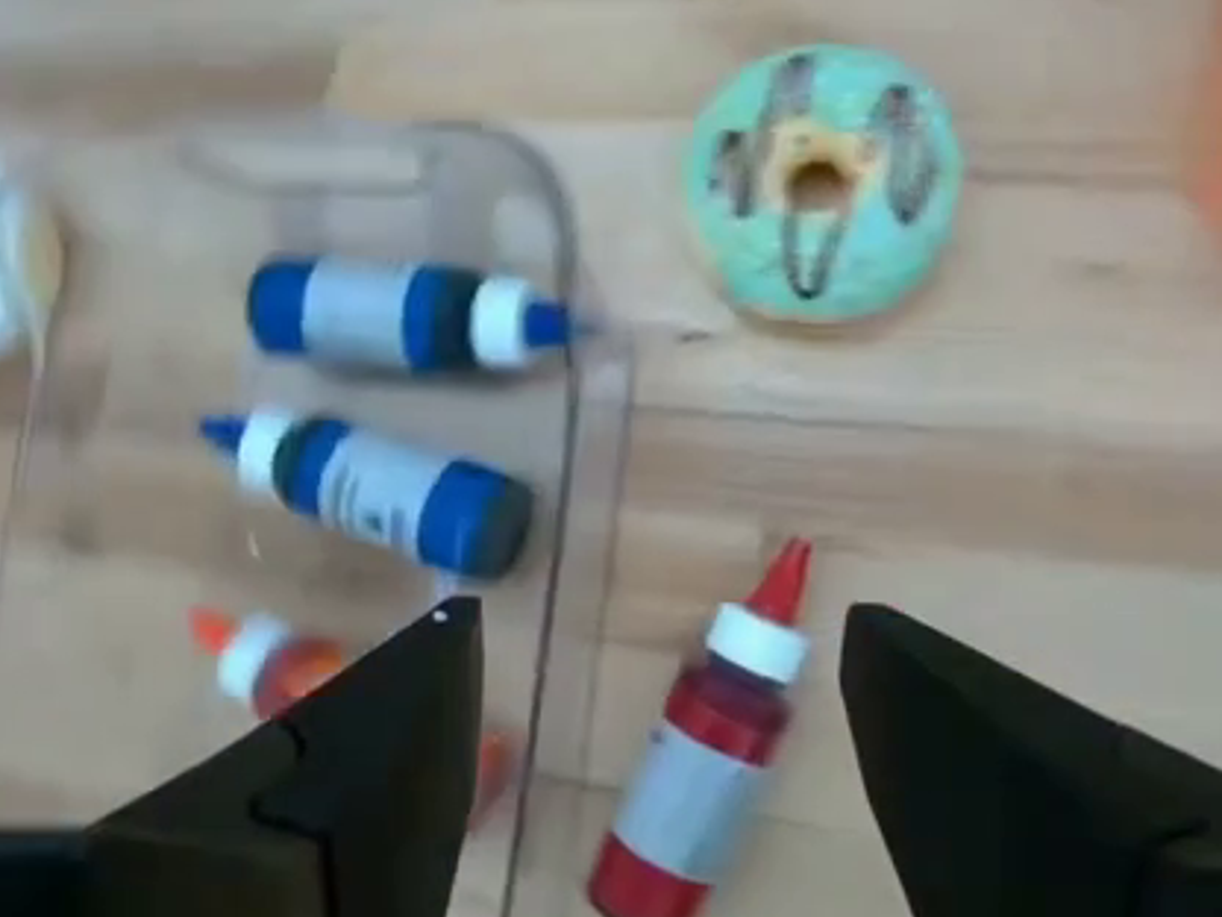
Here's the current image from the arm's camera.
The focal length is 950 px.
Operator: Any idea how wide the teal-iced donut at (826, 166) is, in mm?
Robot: Around 79 mm
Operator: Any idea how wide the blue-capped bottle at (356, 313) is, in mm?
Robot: Around 34 mm
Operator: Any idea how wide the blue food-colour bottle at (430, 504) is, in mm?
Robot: Around 32 mm
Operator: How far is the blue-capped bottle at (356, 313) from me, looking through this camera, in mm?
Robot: Around 307 mm
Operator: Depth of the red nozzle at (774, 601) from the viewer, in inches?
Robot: Around 11.1 in
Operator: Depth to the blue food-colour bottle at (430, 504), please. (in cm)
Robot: Around 29.3 cm
